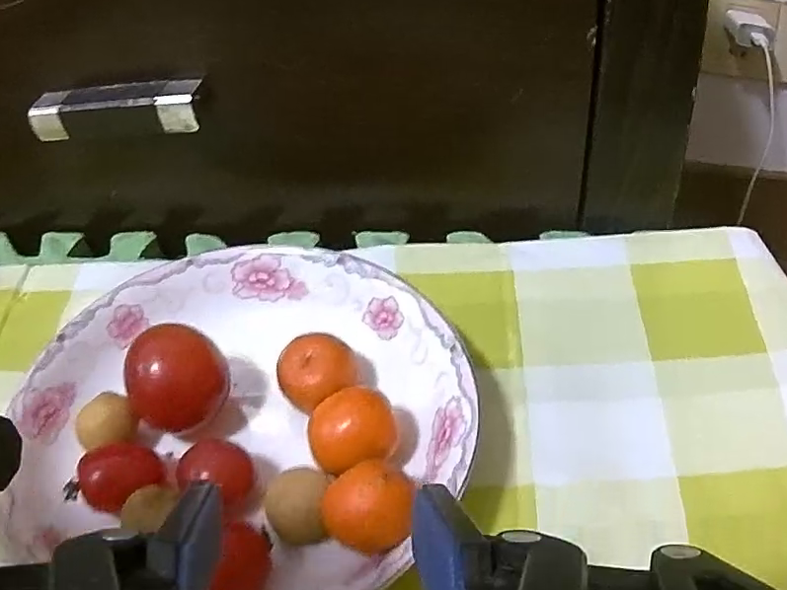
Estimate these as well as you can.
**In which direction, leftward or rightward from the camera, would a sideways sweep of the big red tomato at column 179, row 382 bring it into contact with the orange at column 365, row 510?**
Rightward.

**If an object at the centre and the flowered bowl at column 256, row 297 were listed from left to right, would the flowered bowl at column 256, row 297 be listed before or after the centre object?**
Before.

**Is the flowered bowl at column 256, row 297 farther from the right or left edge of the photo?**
Right.

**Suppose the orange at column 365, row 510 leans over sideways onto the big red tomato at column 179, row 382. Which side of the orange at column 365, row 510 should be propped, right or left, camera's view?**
Left.

